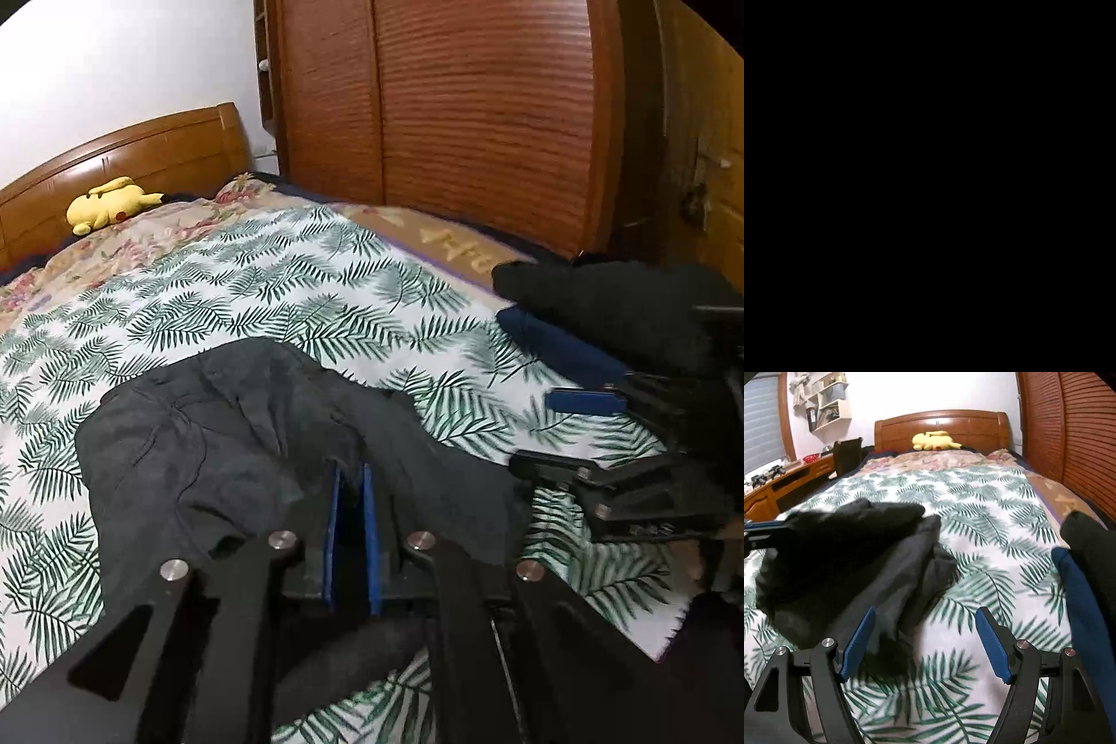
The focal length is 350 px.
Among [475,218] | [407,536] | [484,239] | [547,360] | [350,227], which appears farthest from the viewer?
[475,218]

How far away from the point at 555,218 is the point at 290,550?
0.77 m

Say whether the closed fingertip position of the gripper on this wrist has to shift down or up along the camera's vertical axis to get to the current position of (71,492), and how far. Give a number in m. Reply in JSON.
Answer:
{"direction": "down", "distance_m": 0.096}

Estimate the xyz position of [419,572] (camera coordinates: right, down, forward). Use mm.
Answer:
(12, 49, 76)

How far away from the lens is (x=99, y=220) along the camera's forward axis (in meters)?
1.05

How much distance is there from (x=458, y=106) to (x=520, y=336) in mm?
652

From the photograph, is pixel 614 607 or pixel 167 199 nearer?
pixel 614 607

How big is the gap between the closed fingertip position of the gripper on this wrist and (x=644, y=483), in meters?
0.14

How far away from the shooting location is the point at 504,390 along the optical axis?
0.38 metres

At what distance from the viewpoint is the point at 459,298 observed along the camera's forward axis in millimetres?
511

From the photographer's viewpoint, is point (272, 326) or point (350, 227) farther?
point (350, 227)

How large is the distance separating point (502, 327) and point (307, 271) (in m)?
0.36

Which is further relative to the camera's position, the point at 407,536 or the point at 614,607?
the point at 614,607

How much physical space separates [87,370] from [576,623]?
2.130ft

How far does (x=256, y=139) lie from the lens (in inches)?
62.86

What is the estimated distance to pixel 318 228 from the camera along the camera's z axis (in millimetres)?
712

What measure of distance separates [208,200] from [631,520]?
167.0 centimetres

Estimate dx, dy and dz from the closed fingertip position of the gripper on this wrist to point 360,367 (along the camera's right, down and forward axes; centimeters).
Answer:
(-0.7, -4.4, 28.6)

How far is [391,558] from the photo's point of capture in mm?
80

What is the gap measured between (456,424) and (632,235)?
0.76 m

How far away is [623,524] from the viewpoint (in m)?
0.12

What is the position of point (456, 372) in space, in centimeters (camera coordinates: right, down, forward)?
(9.7, 0.0, 39.5)

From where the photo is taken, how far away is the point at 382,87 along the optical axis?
776 millimetres

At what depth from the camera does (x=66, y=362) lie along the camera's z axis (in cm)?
45.3

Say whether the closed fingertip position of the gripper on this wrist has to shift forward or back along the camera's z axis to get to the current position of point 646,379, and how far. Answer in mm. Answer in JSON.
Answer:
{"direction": "forward", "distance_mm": 72}

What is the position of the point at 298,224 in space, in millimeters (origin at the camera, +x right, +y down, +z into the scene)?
(-165, -338, 746)

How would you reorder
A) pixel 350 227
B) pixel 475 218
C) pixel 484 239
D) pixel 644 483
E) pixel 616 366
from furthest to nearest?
pixel 475 218 > pixel 350 227 > pixel 484 239 > pixel 616 366 > pixel 644 483
